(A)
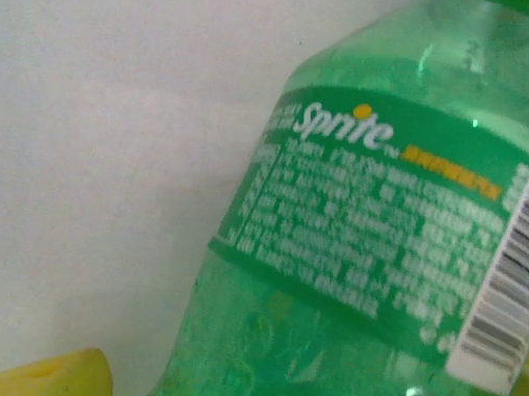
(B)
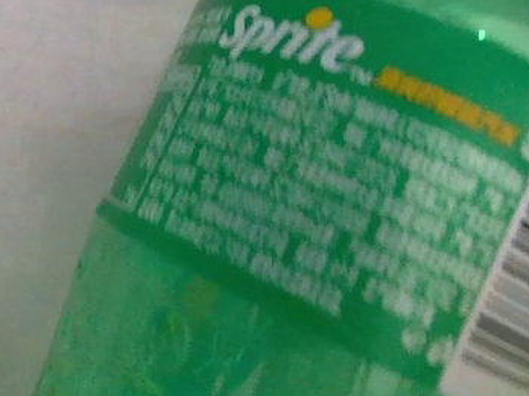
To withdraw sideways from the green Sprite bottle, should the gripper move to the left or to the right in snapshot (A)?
Left
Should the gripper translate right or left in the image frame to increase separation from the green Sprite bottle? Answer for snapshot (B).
Left
